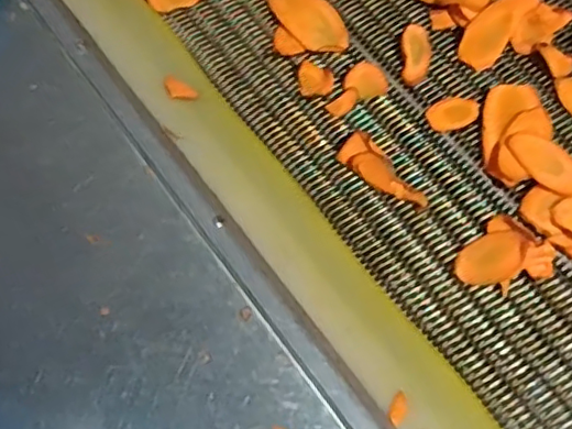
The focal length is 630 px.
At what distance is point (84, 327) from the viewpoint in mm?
377

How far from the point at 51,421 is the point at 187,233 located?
0.402 feet

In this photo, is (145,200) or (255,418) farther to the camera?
(145,200)

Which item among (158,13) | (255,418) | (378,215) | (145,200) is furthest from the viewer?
(158,13)

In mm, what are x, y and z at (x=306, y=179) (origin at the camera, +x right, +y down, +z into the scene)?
(15, -26, 452)

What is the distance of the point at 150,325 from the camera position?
378 mm

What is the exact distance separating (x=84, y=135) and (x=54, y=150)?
0.02 m

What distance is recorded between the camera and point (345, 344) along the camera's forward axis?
0.38 m

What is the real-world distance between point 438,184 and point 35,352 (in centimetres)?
27.7

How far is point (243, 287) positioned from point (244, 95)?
168mm

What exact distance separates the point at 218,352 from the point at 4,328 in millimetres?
122

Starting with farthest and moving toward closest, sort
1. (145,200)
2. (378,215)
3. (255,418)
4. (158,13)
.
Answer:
1. (158,13)
2. (378,215)
3. (145,200)
4. (255,418)

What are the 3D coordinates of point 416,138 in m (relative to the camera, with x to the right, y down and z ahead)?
(0.096, -0.057, 0.458)

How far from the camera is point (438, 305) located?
0.43 m

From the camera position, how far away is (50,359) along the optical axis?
370 mm

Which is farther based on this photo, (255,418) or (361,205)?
(361,205)

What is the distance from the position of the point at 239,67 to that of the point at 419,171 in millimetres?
162

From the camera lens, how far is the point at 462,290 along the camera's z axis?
1.400ft

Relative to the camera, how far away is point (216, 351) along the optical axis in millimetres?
371

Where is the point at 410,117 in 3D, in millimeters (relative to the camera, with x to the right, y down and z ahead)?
(93, -73, 462)

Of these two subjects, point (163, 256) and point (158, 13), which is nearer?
point (163, 256)

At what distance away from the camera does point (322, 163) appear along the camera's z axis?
45.8 cm

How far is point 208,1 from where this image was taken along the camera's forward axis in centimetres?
50.9
